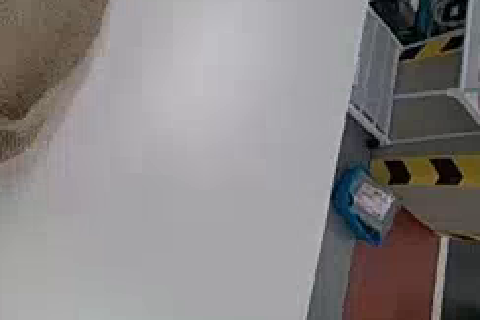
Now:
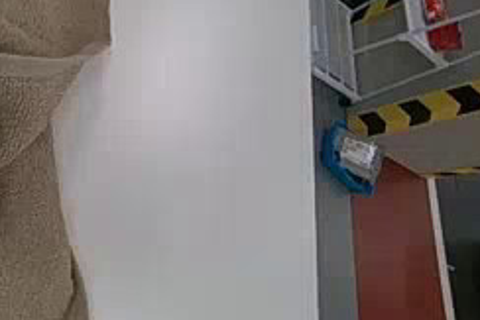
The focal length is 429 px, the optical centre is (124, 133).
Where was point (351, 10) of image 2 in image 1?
[402, 47]
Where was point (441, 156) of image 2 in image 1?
[462, 220]
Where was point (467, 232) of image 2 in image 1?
[468, 298]
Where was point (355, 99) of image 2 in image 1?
[383, 142]
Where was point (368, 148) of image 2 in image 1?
[385, 198]
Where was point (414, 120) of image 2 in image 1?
[442, 179]
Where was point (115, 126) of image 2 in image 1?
[60, 269]
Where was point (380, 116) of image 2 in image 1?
[407, 168]
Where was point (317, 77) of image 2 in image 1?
[351, 115]
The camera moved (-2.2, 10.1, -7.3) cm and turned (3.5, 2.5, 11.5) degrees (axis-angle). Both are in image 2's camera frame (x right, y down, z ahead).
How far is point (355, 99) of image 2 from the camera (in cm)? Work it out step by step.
Same point in image 1: (383, 142)
Lens distortion: small
With the camera's turn undone = (383, 142) rotated by (-3.5, -2.5, -11.5) degrees = (357, 119)
Parallax in y = 119 - 99 = 20 px
Pixels from centre = 119 - 133 = -14 px
Depth = (focal length × move down - pixels from centre × move ahead) / parallax = (429 × 10.1 - (-14) × (-7.3)) / 20 = (4332.9 - 102.2) / 20 = 4230.7 / 20 = 211.5 cm
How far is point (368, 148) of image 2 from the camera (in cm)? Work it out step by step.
Same point in image 1: (385, 198)
Lens distortion: small
With the camera's turn undone = (385, 198) rotated by (-3.5, -2.5, -11.5) degrees = (372, 172)
Parallax in y = 172 - 148 = 24 px
Pixels from centre = 172 - 133 = 39 px
Depth = (focal length × move down - pixels from centre × move ahead) / parallax = (429 × 10.1 - 39 × (-7.3)) / 24 = (4332.9 - (-284.7)) / 24 = 4617.6 / 24 = 192.4 cm
